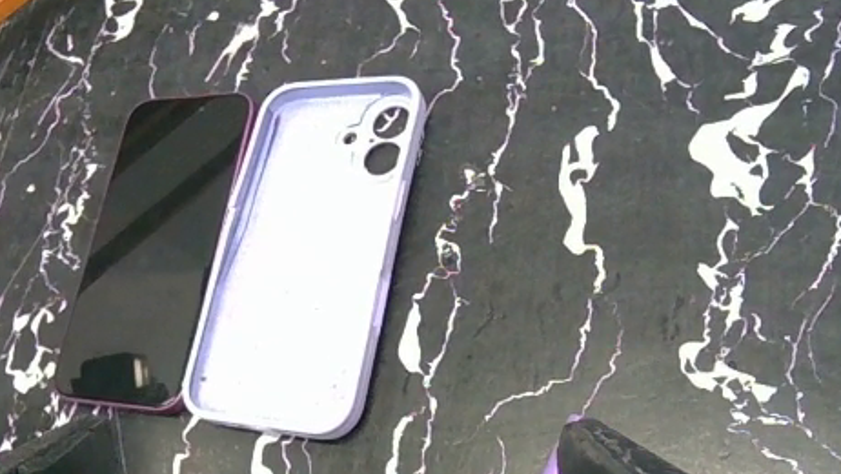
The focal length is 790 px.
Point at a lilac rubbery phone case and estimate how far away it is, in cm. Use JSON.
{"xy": [279, 369], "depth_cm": 30.8}
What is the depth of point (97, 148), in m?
0.389
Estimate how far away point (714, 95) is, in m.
0.285
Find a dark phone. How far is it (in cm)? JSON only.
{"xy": [133, 314], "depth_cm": 34.0}
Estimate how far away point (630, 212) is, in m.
0.282
